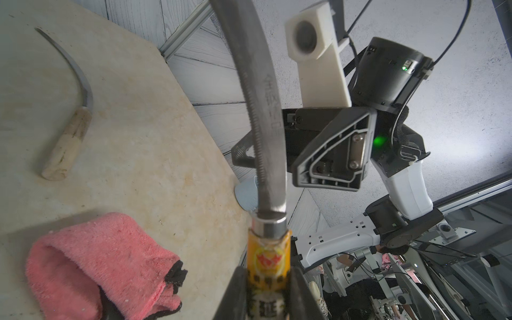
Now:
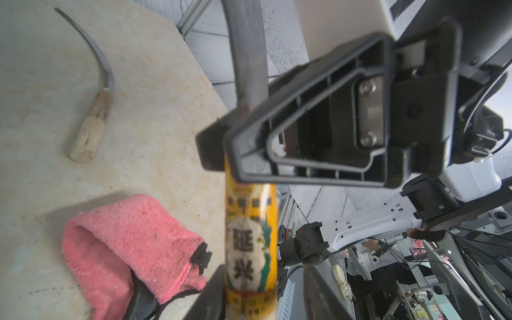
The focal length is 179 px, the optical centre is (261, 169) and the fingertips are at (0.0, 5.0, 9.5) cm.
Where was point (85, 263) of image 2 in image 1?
[51, 285]
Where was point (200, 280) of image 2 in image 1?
[174, 300]
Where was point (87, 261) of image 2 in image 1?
[53, 283]
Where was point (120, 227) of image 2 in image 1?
[93, 246]
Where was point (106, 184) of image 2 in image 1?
[78, 202]
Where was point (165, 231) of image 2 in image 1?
[140, 250]
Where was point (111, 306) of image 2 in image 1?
out of view
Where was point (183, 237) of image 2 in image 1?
[157, 256]
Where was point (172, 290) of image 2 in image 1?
[144, 310]
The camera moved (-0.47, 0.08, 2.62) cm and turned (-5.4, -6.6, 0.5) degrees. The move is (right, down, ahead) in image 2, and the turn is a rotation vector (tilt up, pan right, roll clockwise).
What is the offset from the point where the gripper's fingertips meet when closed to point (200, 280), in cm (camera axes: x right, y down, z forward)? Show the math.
In image 1: (174, 300)
Lens distortion: small
Without the rotation = (174, 300) rotated by (5.4, 6.6, -0.5) degrees = (203, 271)
Disparity in y = 271 - 280 = -9 px, too small to triangulate
Estimated depth: about 25.3 cm
Right of the camera: about -8.7 cm
Down from the camera: about 14.7 cm
Offset = (right, down, depth) - fingertips = (-8.7, 14.7, 25.3) - (0.0, 5.0, 9.5) = (-8.7, 9.7, 15.8) cm
Between the fingers? no
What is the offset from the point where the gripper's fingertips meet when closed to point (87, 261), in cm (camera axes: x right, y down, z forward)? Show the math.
In image 1: (53, 283)
Lens distortion: small, but non-square pixels can throw off triangulation
Estimated depth: about 18.4 cm
Right of the camera: about -18.0 cm
Down from the camera: about 8.9 cm
Offset = (right, down, depth) - fingertips = (-18.0, 8.9, 18.4) - (0.0, 5.0, 9.5) = (-18.0, 3.9, 8.9) cm
Between the fingers? no
